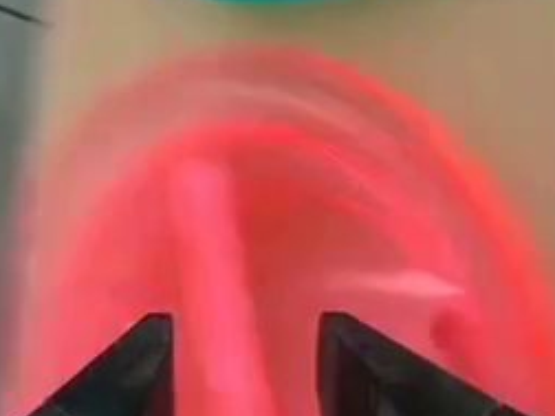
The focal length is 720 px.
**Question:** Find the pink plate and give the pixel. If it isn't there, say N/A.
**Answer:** (404, 247)

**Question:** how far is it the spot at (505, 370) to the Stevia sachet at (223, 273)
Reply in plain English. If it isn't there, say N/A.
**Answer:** N/A

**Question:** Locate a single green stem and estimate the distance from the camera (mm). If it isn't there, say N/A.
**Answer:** N/A

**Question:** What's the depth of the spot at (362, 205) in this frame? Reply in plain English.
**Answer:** It's 168 mm away.

